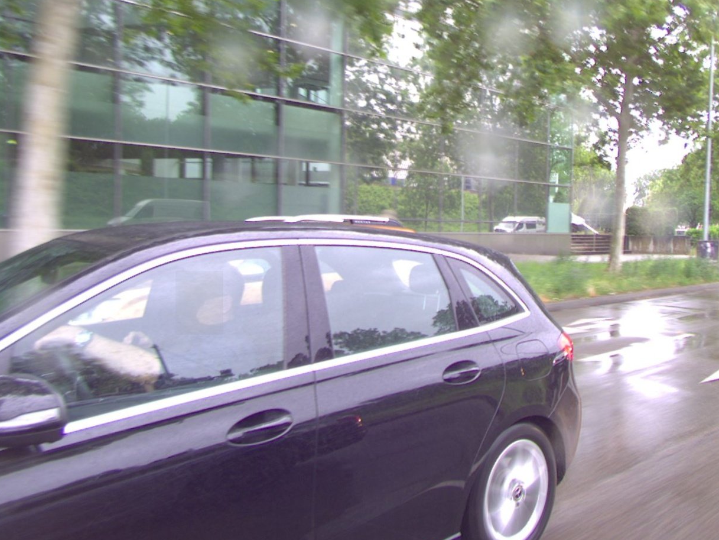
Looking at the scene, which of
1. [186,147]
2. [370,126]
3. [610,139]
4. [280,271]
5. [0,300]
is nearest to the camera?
[280,271]

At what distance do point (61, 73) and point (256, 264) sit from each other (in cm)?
715

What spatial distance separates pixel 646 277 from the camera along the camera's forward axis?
15429mm

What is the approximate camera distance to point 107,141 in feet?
55.4

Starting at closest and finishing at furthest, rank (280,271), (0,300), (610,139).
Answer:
(280,271)
(0,300)
(610,139)

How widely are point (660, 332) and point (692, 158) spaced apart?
2036 cm

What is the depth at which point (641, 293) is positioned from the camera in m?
13.9

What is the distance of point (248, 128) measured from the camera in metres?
29.8

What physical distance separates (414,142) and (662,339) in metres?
31.1

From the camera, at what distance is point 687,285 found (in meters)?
15.4

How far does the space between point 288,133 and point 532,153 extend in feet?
56.3

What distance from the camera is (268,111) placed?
1107 inches

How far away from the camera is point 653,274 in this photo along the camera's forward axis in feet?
53.2

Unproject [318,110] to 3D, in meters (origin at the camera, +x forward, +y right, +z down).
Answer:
(25.27, -1.76, -6.68)

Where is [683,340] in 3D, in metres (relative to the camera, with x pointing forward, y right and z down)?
(8.12, 4.60, 0.96)

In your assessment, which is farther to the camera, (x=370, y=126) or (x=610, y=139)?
(x=370, y=126)

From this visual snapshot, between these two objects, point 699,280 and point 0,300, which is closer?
point 0,300

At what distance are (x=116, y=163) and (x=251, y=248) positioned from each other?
16.5 meters

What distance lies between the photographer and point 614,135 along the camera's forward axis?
20375mm

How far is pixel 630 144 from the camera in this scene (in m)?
19.8

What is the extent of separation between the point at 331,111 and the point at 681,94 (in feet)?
52.6

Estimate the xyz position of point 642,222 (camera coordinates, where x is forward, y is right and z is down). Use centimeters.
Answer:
(3529, 1760, -286)

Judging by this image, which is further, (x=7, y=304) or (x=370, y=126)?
(x=370, y=126)
